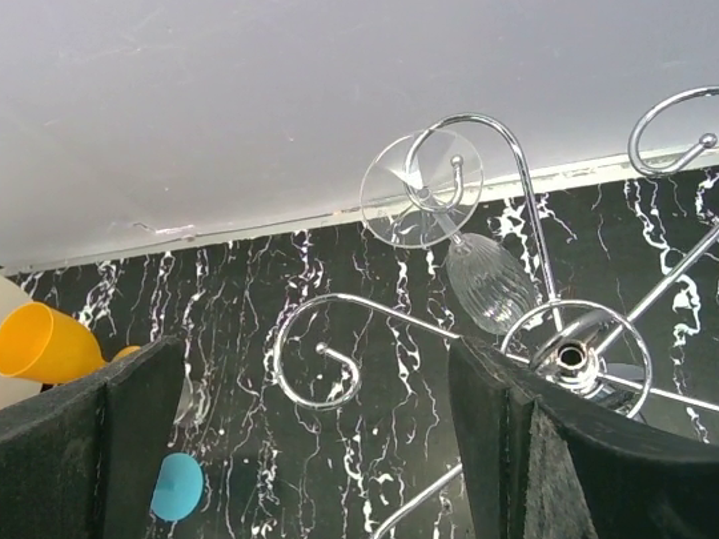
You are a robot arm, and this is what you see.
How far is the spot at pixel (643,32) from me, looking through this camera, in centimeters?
~45.7 cm
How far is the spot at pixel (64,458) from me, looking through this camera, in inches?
~3.1 in
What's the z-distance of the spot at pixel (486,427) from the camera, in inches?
~4.5 in
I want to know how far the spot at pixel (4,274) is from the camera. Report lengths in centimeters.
~85.3 cm
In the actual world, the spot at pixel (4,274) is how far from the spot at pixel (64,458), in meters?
~0.951 m
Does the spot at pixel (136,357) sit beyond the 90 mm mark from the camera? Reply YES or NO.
YES
